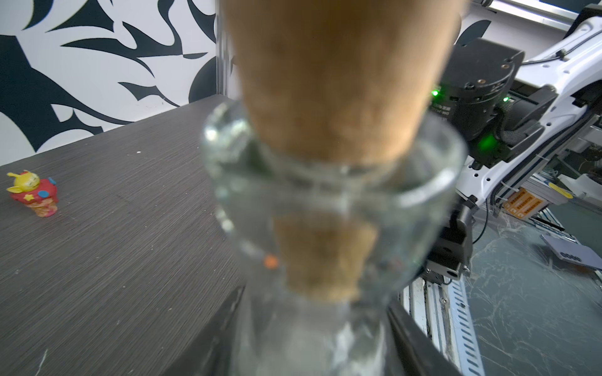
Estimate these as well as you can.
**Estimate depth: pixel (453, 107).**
It's 157 mm away.

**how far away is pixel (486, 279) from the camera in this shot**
Estimated at 459 mm.

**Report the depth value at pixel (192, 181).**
It's 451 mm away.

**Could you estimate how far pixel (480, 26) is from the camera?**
Maybe 499 mm.

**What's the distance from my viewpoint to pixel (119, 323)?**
Approximately 255 mm.

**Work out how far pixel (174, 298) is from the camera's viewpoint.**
289 mm.

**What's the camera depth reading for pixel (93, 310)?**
Estimated at 258 mm.

